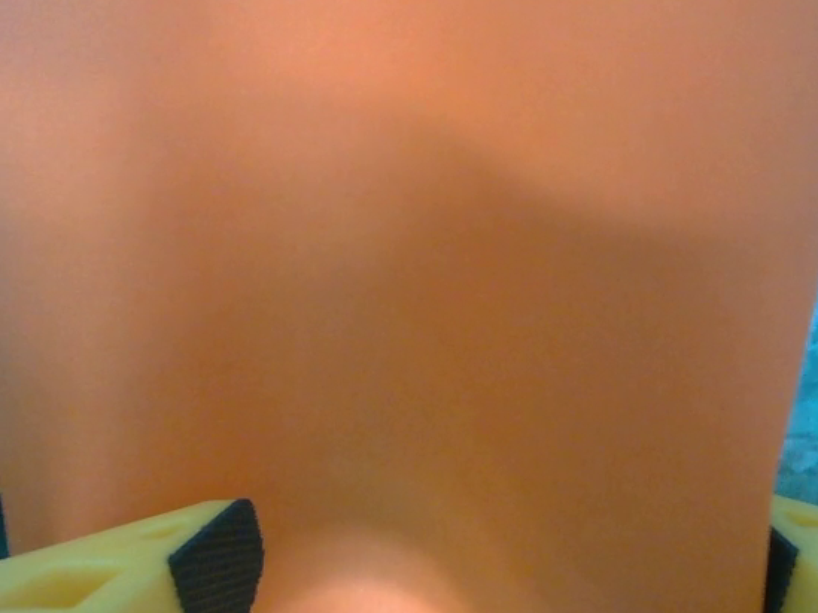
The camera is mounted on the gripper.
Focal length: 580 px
The paper at column 446, row 243 lies roughly 4.6 cm from the fingertips.
